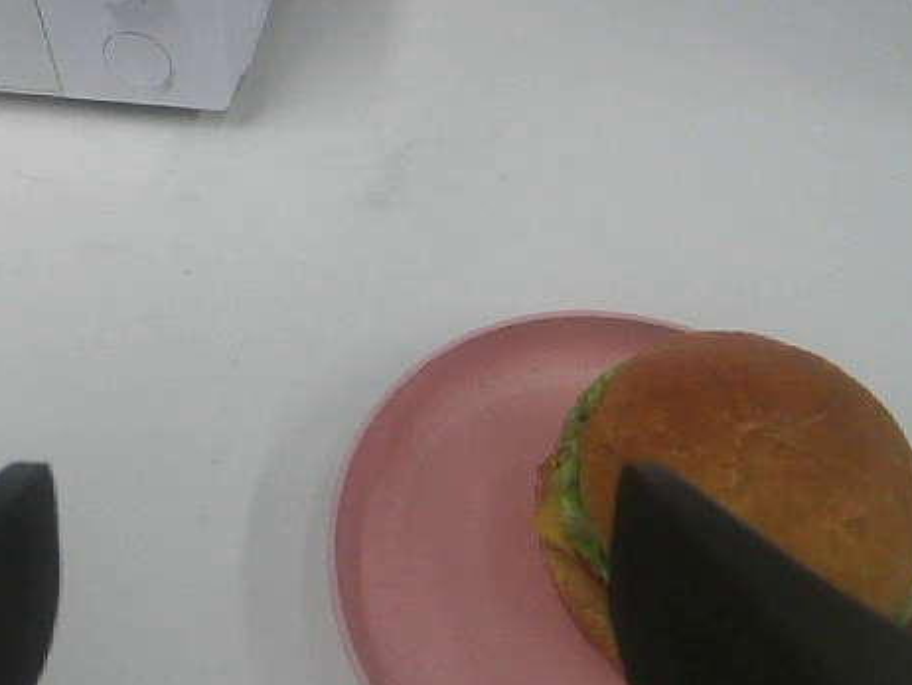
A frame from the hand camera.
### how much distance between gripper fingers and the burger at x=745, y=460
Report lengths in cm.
20.6

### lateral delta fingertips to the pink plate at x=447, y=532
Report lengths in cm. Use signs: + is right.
4.6

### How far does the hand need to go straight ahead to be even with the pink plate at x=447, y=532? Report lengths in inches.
8.4

